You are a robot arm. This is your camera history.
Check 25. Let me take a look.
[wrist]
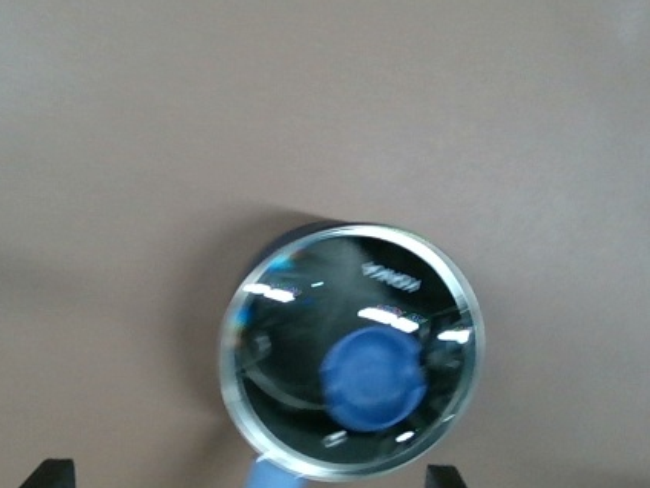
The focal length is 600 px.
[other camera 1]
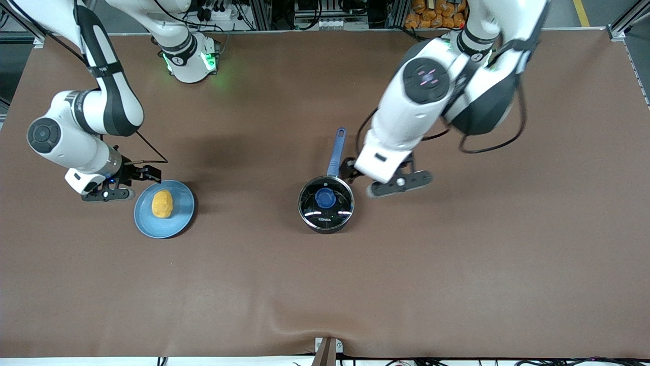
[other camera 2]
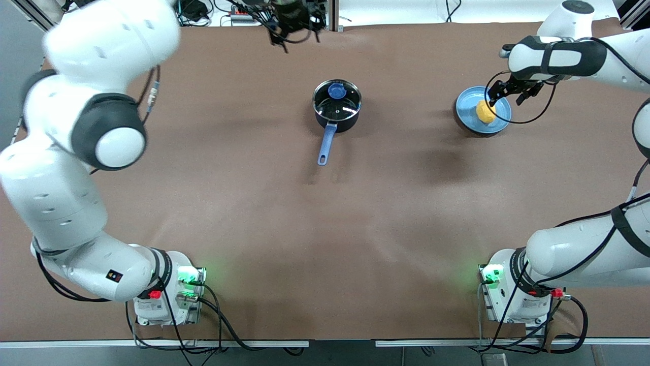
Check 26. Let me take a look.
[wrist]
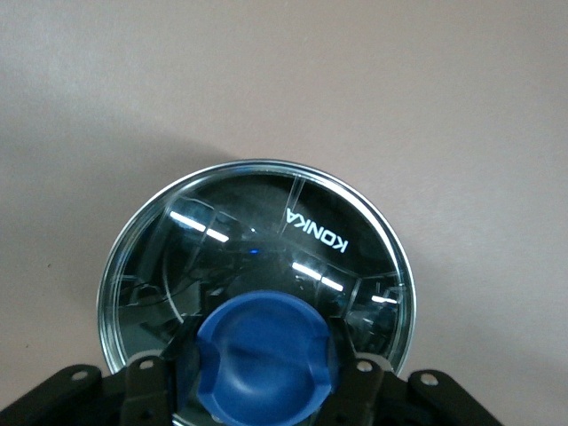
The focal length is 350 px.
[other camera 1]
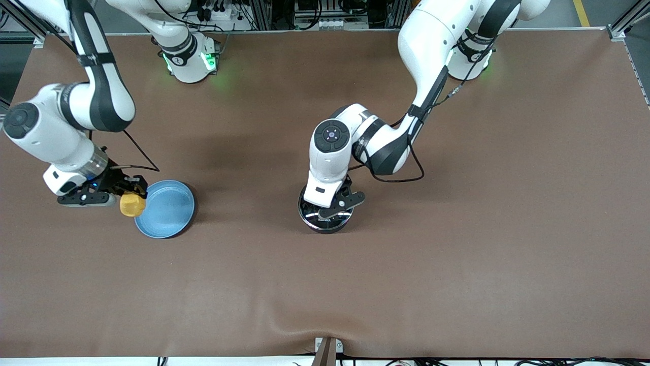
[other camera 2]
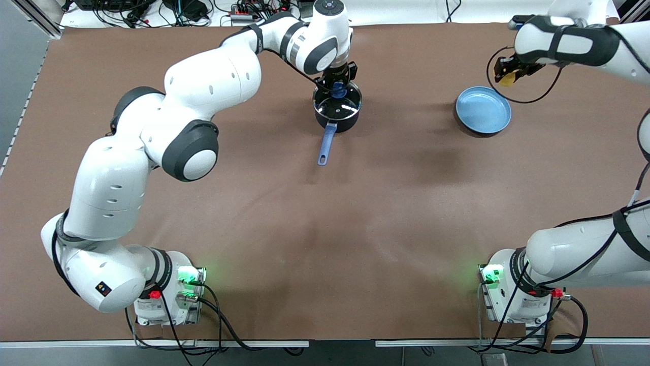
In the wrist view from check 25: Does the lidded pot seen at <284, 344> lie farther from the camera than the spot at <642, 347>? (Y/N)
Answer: N.
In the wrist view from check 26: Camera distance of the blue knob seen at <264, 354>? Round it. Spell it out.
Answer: Fifteen centimetres.
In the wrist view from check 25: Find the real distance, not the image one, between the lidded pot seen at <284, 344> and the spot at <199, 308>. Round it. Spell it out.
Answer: Eight centimetres.
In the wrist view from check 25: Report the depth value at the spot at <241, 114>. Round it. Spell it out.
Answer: Forty-three centimetres.
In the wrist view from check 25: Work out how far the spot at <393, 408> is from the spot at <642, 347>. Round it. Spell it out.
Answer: Thirty centimetres.
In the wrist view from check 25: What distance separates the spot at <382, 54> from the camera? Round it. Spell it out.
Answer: Forty-five centimetres.
